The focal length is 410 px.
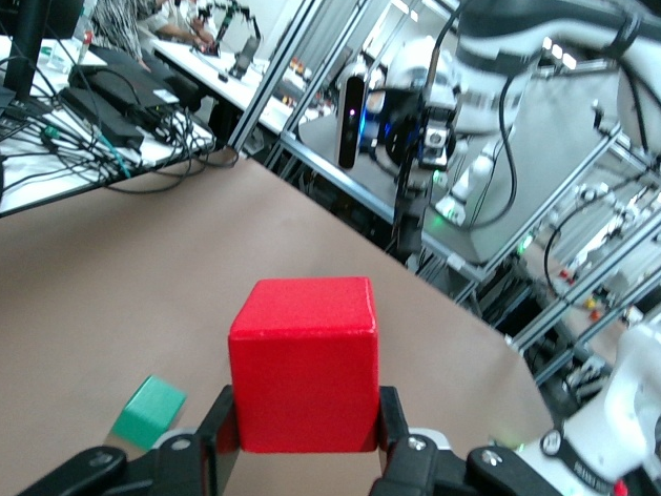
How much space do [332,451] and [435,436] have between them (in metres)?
0.037

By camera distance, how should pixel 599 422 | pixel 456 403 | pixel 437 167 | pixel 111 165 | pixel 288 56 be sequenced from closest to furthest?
pixel 437 167, pixel 599 422, pixel 111 165, pixel 456 403, pixel 288 56

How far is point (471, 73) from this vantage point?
0.426 metres

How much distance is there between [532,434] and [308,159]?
1415mm

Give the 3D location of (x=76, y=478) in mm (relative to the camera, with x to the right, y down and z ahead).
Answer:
(-62, 56, 99)

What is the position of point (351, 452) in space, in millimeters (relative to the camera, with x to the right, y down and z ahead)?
(7, 71, 140)

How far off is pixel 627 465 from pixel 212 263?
2.689 feet

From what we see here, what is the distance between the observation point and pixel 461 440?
2.643ft

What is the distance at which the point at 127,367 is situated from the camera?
51.8 centimetres

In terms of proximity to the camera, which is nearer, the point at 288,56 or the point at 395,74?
the point at 395,74

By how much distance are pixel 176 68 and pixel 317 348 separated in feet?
7.245

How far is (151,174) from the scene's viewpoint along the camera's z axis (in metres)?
0.939

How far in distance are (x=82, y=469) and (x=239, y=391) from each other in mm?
47

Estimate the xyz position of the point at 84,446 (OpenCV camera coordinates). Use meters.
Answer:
(-0.255, 0.206, 0.418)

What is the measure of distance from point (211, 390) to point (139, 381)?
0.318ft

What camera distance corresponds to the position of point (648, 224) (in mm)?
1245

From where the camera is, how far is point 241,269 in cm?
83.9

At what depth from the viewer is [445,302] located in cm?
139.7

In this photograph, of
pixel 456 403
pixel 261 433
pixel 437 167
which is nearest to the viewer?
pixel 261 433

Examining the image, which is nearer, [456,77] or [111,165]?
[456,77]

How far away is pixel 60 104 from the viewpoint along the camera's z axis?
90.3 cm

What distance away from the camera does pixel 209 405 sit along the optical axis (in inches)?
21.38
